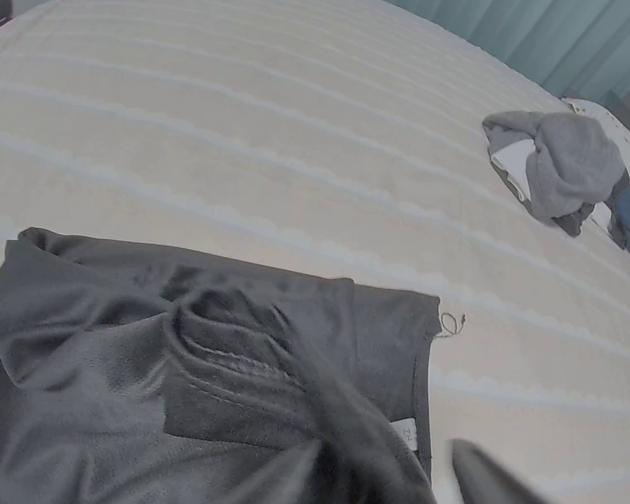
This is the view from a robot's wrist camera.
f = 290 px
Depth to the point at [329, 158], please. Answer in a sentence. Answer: From where the picture was taken, the point at [329, 158] is about 28.1 cm away.
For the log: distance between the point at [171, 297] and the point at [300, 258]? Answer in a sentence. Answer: The estimated distance from the point at [300, 258] to the point at [171, 297] is 9.2 cm.
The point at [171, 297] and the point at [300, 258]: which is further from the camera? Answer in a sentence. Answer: Of the point at [171, 297] and the point at [300, 258], the one farther from the camera is the point at [300, 258].
